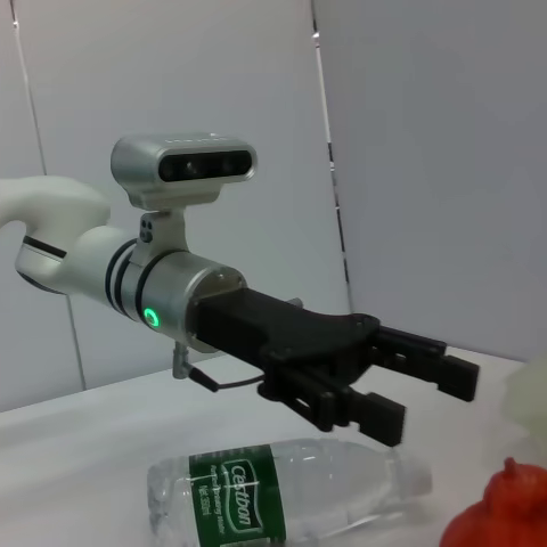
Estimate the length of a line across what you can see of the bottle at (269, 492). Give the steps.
True size ≈ 17.7 cm
Opposite edges: (148, 495), (429, 490)
Apparent size = √((429 − 148)² + (495 − 490)²) = 281 px
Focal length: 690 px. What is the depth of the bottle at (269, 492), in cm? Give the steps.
Distance from the camera = focal length × true size ÷ apparent size = 690 × 17.7 ÷ 281 = 43.5 cm
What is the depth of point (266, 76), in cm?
94.1
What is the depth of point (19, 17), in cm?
82.7
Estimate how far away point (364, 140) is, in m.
0.906
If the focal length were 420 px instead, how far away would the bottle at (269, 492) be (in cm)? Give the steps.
Distance from the camera = focal length × true size ÷ apparent size = 420 × 17.7 ÷ 281 = 26.5 cm
